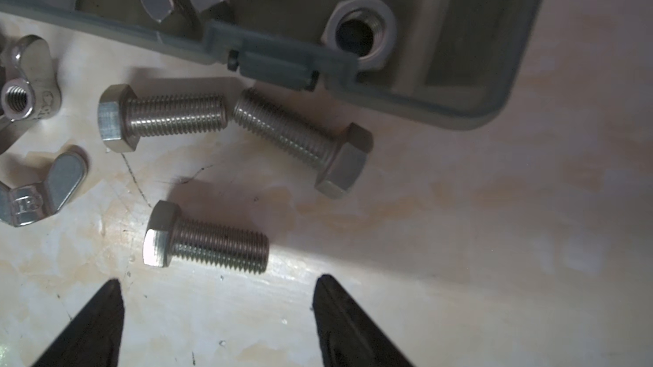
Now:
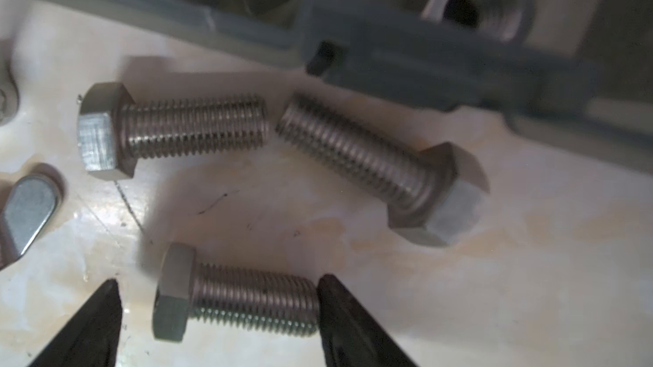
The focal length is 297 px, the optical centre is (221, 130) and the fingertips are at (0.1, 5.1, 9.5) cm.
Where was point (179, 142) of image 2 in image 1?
[165, 124]
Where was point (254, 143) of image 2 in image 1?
[216, 125]
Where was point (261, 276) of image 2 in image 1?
[226, 228]
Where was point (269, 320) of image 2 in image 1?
[228, 259]
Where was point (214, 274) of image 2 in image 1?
[190, 224]
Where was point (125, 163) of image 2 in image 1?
[128, 139]
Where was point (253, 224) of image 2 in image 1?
[224, 190]
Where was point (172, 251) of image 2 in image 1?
[160, 204]
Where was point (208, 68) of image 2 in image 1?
[189, 75]
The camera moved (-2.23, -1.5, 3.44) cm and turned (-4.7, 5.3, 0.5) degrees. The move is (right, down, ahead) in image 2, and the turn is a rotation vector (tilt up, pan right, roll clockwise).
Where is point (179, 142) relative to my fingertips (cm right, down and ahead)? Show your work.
In image 1: (165, 124)
Lens distortion: small
Without the rotation = (165, 124) rotated by (4.7, -5.3, -0.5) degrees = (135, 100)
Disparity in x = 135 − 179 = -44 px
Pixels from centre = 135 − 221 = -86 px
Depth = (focal length × move right − pixels from centre × move ahead) ÷ disparity = (297 × (-2.23) − (-86) × 3.44) ÷ (-44) = (-662.31 − (-295.84)) ÷ (-44) = -366.47 ÷ (-44) = 8.3 cm
Right of the camera = (x − centre x) × depth ÷ focal length = (179 − 221) × 8.3 ÷ 297 = -1.2 cm
Down from the camera = (y − centre y) × depth ÷ focal length = (142 − 130) × 8.3 ÷ 297 = 0.3 cm
From the fingertips = (right, down, depth) − fingertips = (-1.2, 0.3, 8.3) − (0.1, 5.1, 9.5) = (-1.3, -4.8, -1.2) cm
If I closed now, would that point be between the fingertips? no
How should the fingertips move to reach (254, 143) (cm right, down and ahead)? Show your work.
In image 1: (216, 125)
Lens distortion: small
Without the rotation = (216, 125) rotated by (4.7, -5.3, -0.5) degrees = (188, 101)
Disparity in x = 188 − 254 = -66 px
Pixels from centre = 188 − 221 = -33 px
Depth = (focal length × move right − pixels from centre × move ahead) ÷ disparity = (297 × (-2.23) − (-33) × 3.44) ÷ (-66) = (-662.31 − (-113.52)) ÷ (-66) = -548.79 ÷ (-66) = 8.3 cm
Right of the camera = (x − centre x) × depth ÷ focal length = (254 − 221) × 8.3 ÷ 297 = 0.9 cm
Down from the camera = (y − centre y) × depth ÷ focal length = (143 − 130) × 8.3 ÷ 297 = 0.4 cm
From the fingertips = (right, down, depth) − fingertips = (0.9, 0.4, 8.3) − (0.1, 5.1, 9.5) = (0.8, -4.7, -1.2) cm
If I closed now, would that point be between the fingertips? no
